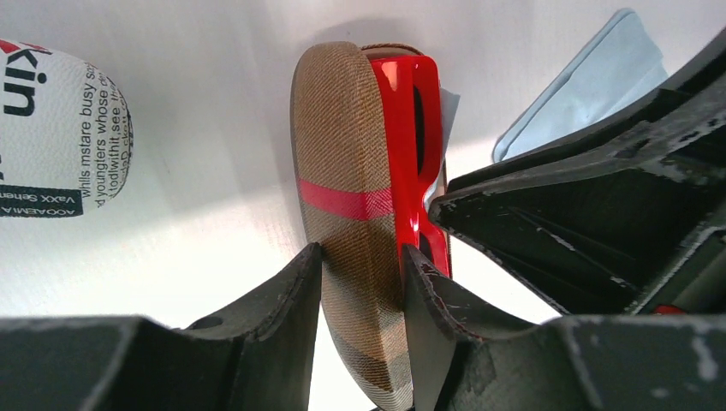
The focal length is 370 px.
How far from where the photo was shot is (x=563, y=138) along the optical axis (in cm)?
14.8

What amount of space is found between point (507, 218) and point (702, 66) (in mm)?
75

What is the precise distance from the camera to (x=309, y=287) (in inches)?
4.32

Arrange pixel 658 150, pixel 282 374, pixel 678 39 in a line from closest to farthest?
pixel 282 374 → pixel 658 150 → pixel 678 39

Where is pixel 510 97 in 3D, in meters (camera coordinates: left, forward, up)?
(-0.086, 0.218, 0.066)

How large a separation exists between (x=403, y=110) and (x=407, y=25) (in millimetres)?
67

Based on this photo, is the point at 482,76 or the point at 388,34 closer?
the point at 388,34

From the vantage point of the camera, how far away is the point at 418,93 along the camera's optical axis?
15.4cm

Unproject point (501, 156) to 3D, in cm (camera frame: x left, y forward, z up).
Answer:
(-8.3, 22.6, 3.2)

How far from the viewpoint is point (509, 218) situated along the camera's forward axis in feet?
0.46

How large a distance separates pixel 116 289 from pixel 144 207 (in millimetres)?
43

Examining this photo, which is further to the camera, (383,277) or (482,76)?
(482,76)

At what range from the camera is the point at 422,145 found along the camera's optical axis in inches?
6.38

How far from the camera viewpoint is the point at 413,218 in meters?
0.16

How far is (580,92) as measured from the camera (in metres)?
0.23

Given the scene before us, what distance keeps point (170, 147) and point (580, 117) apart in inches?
9.46

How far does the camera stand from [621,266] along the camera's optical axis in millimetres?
121

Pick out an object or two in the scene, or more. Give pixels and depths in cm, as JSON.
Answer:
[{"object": "flag-print oval case", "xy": [51, 128], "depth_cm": 11.9}, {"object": "red sunglasses", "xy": [411, 128], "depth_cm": 14.9}]
